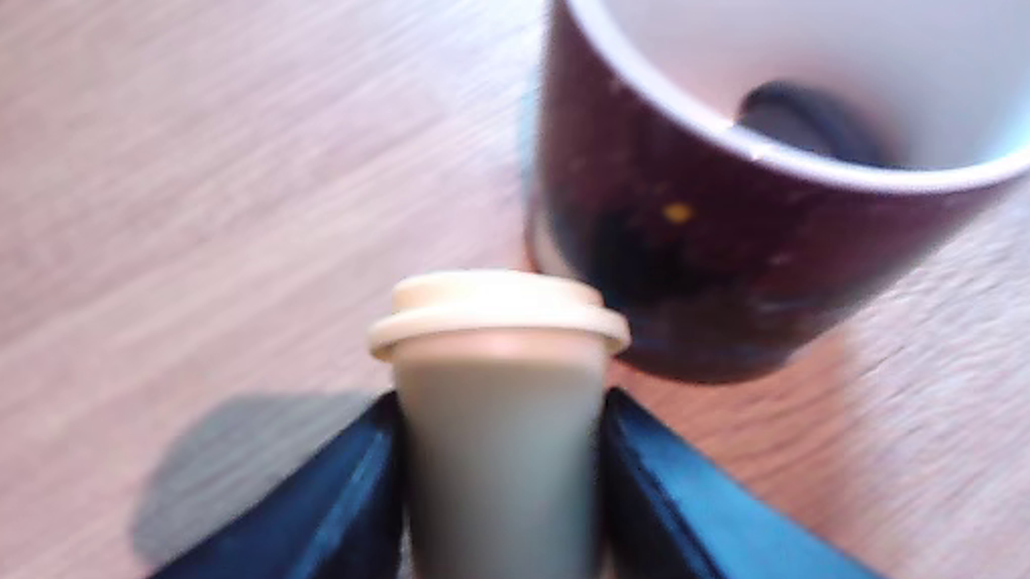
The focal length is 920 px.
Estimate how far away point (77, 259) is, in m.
0.188
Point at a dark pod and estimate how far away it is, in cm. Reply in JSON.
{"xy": [812, 120], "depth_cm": 17.2}
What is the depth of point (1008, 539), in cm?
17.0
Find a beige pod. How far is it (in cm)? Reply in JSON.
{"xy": [501, 454], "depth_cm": 11.1}
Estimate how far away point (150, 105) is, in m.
0.211
